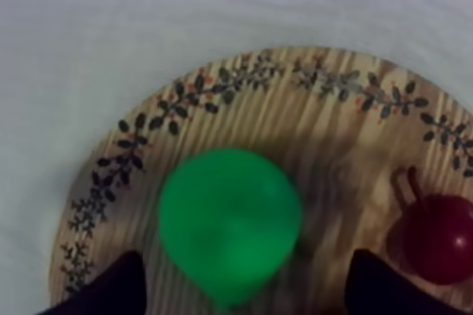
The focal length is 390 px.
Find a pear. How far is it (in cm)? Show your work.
Position in the image: (229, 223)
Endpoints: (176, 166), (278, 268)
Span in the image = √((278 - 176)² + (268 - 166)²) = 144 px
True span ≈ 6.9 cm
Distance from the camera = focal length · true span / span in the image = 390 · 6.9 / 144 = 18.7 cm
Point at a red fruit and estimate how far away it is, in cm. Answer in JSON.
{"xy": [442, 238], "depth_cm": 18.5}
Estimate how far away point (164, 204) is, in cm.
18.1
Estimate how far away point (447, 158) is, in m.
0.216
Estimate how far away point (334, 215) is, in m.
0.229
